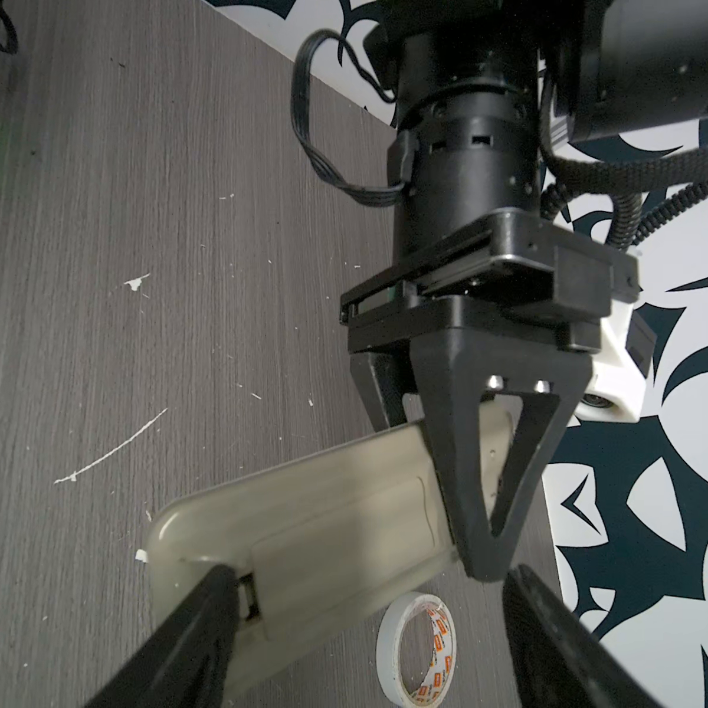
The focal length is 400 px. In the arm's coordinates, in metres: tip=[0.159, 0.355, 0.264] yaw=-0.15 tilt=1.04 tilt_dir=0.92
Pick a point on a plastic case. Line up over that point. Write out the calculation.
Plastic case: at (323, 527)
Spot straight below the gripper: (323, 579)
Error right in the image ≈ -0.002 m
Error up in the image ≈ 0.013 m
Image right, in the arm's axes = (cos(yaw), sin(yaw)) = (cos(-0.15), sin(-0.15)) = (0.989, -0.149)
Image up, in the arm's axes = (-sin(yaw), cos(yaw)) = (0.149, 0.989)
Move = error right * image right + error up * image up = -0.002 * (0.989, -0.149) + 0.013 * (0.149, 0.989) = (0.000, 0.013) m
New position = tip + move = (0.159, 0.355) + (0.000, 0.013) = (0.159, 0.368) m
Length of the move = sqrt(0.000^2 + 0.013^2) = 0.013 m
Lined up before the move (within 0.02 m)? 0.013 < 0.02, so yes
